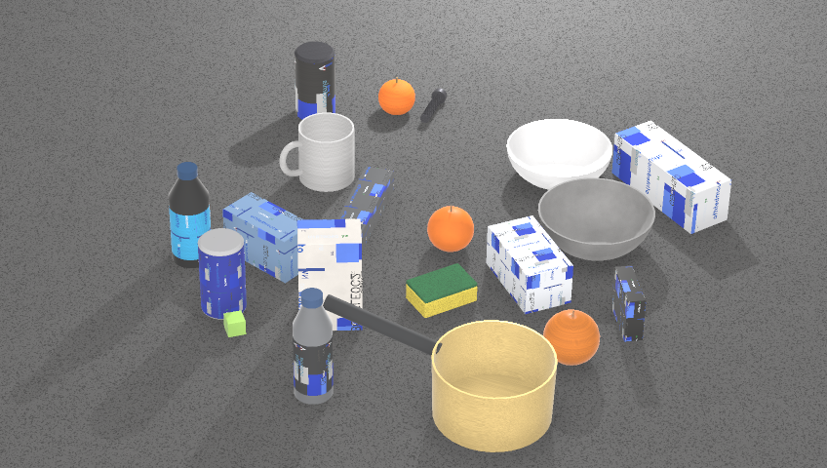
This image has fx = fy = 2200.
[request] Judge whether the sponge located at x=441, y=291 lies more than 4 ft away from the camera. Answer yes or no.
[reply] Yes.
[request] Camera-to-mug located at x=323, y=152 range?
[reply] Around 11.2 ft.
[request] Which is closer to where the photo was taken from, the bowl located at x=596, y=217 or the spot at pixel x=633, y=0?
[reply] The bowl located at x=596, y=217 sits closer.
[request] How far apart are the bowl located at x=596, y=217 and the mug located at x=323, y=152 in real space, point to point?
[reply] Looks like 1.4 ft.
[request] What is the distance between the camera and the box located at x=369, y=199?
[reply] Its depth is about 11.1 ft.
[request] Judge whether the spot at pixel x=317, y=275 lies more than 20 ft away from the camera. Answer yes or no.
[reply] No.
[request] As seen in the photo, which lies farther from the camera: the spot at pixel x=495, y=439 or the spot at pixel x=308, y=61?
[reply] The spot at pixel x=308, y=61, I'd say.
